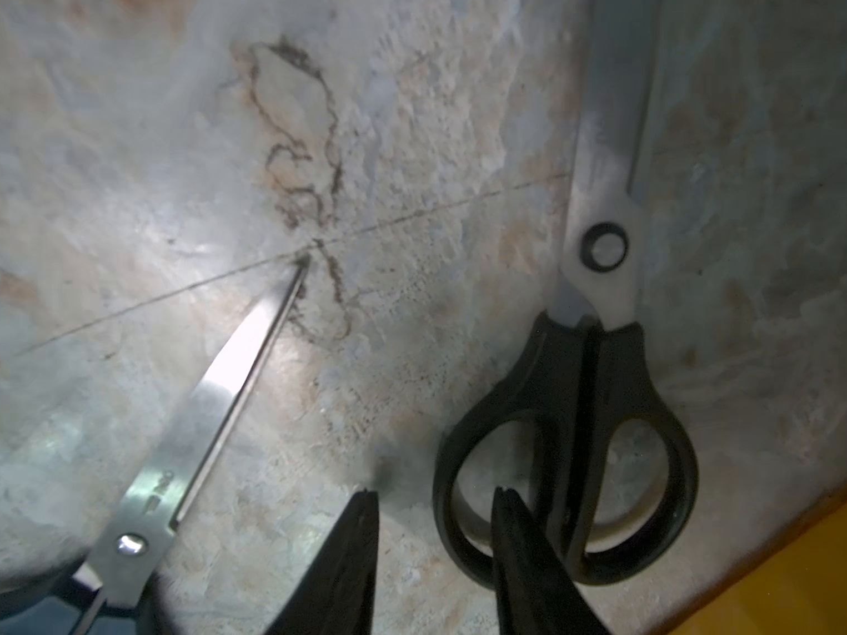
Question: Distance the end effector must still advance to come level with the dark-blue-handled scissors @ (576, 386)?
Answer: 0.4 inches

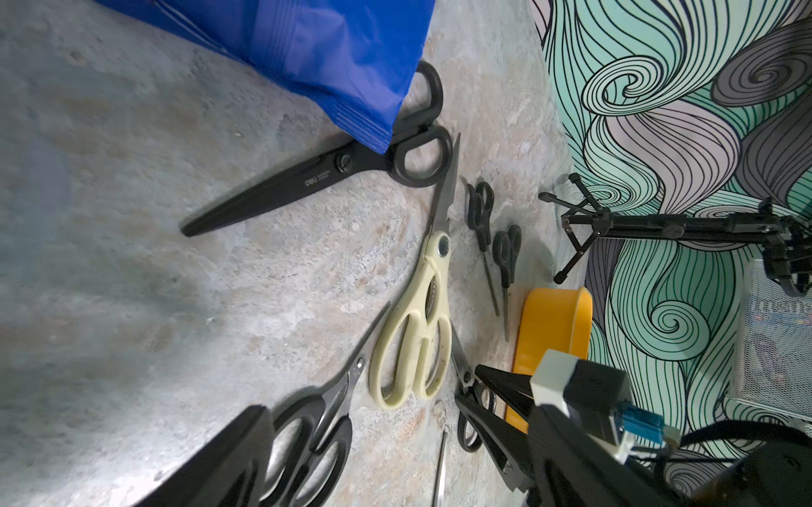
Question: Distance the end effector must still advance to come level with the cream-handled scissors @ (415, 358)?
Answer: 3.5 inches

